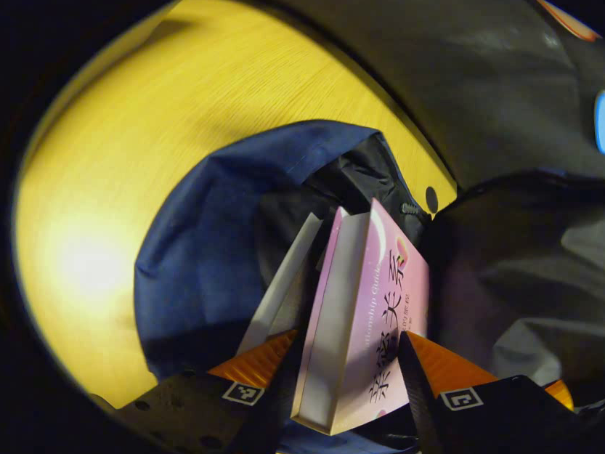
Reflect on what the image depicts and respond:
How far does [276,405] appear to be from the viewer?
6.9 centimetres

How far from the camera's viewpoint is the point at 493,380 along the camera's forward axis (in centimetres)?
5.2

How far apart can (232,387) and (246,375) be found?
1.4 cm

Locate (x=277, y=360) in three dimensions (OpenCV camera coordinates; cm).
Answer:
(-1.7, 7.5, 10.0)

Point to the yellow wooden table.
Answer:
(134,150)

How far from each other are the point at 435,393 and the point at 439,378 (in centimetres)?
1.3

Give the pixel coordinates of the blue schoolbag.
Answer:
[206,253]

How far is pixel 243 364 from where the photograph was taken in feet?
0.309

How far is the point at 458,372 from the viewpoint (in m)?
0.068

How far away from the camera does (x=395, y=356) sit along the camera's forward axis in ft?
0.417

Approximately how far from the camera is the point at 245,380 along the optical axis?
79mm

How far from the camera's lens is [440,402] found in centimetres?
4.9

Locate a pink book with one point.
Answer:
[359,311]

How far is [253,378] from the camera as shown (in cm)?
8.1

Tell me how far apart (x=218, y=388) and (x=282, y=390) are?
0.033 metres

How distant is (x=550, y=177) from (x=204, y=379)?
0.930ft

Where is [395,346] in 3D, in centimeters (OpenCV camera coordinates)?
(6.0, 9.4, 13.2)
